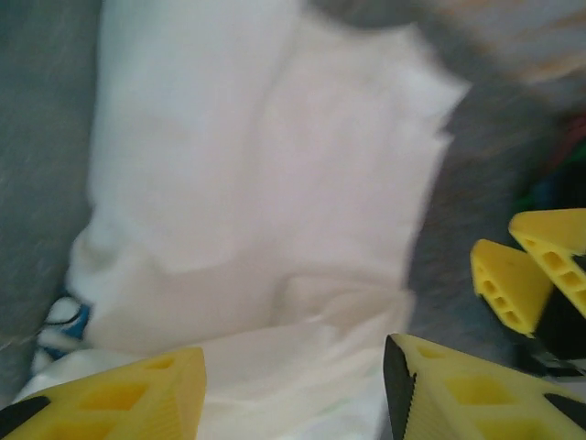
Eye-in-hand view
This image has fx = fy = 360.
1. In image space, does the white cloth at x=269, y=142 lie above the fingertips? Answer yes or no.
Yes.
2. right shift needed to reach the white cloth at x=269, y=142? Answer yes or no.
No.
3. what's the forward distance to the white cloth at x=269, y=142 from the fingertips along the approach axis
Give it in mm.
Approximately 154 millimetres.
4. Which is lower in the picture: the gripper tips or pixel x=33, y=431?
Pixel x=33, y=431.
